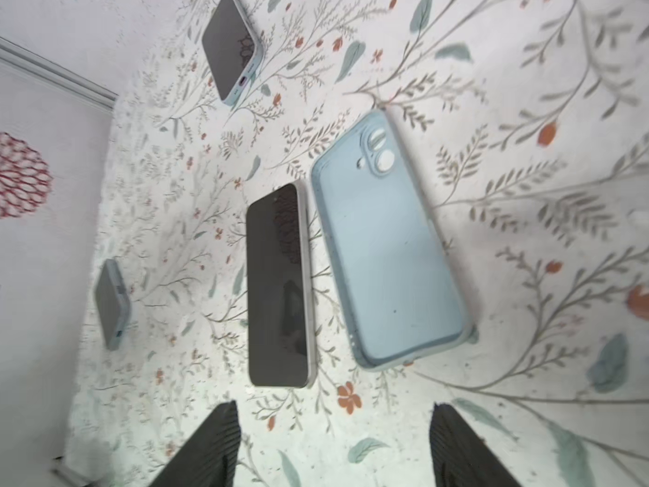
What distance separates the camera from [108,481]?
390 mm

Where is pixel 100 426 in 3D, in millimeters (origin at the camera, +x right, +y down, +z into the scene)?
(-298, 230, 428)

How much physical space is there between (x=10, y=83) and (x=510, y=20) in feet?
3.014

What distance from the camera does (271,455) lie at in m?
0.228

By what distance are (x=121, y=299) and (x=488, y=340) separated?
0.480m

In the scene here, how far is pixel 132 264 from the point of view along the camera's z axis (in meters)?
0.453

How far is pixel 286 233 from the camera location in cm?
24.8

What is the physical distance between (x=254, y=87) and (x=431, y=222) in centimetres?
24.3

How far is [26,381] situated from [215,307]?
55.9cm

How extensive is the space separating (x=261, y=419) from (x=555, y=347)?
20.3 centimetres

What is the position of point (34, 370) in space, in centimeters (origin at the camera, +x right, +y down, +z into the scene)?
(-54.3, 22.4, 60.5)

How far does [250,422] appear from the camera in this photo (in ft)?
0.812

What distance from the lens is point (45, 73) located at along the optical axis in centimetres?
70.6

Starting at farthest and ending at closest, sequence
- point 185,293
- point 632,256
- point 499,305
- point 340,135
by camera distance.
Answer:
point 185,293 > point 340,135 > point 499,305 > point 632,256

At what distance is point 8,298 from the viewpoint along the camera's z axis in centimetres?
59.9

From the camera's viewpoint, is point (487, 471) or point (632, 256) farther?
point (632, 256)

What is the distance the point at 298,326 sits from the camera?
0.226 m

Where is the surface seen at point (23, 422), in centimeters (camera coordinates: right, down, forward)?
(-54.1, 30.2, 58.2)

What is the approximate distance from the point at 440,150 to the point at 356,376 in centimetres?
13.9

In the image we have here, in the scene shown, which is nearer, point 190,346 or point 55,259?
point 190,346

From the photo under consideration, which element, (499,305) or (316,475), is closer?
(499,305)

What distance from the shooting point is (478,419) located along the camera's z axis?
0.481 feet

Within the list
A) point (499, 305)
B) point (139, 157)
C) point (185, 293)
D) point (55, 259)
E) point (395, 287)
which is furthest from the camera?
point (55, 259)
